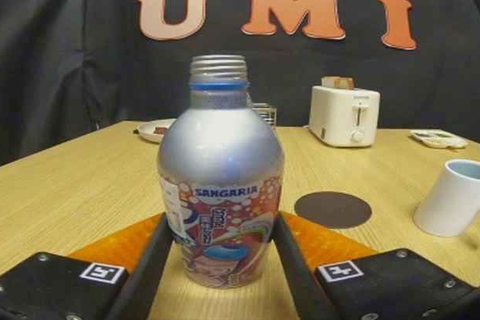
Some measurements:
- Which direction, right or left in the image, do you nudge the white toaster to move it farther from the silver metal bottle near (220, 159)?
= right
- In a 1x2 grid whose cells are indexed by increasing x, which cell contains the white toaster, column 0 or column 1?
= column 1
- Would the lens need a shorter focus distance for the white toaster than for the silver metal bottle near (220, 159)?
= no
